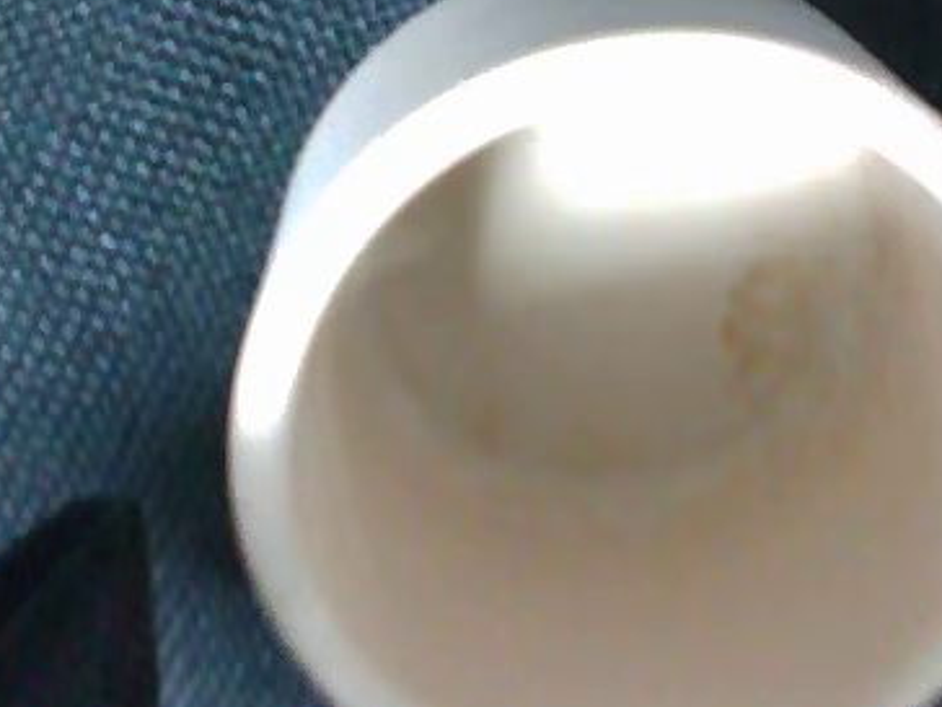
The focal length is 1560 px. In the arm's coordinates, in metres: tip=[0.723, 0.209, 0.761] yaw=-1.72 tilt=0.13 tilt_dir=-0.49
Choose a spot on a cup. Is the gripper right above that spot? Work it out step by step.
Cup: pixel (650, 392)
Where the gripper would land: (603, 600)
Gap right in the picture ≈ 0.005 m
Gap up in the picture ≈ 0.012 m
Picture right, in the arm's axes = (cos(yaw), sin(yaw)) = (cos(-1.72), sin(-1.72)) = (-0.149, -0.989)
Picture up, in the arm's axes = (-sin(yaw), cos(yaw)) = (0.989, -0.149)
Move = gap right × picture right + gap up × picture up = 0.005 × (-0.149, -0.989) + 0.012 × (0.989, -0.149) = (0.011, -0.007) m
Goal = tip + move = (0.723, 0.209) + (0.011, -0.007) = (0.734, 0.202) m
Distance to move = √(0.011² + (-0.007)²) = 0.013 m
Lined up (within 0.02 m)? 0.013 < 0.02, so yes
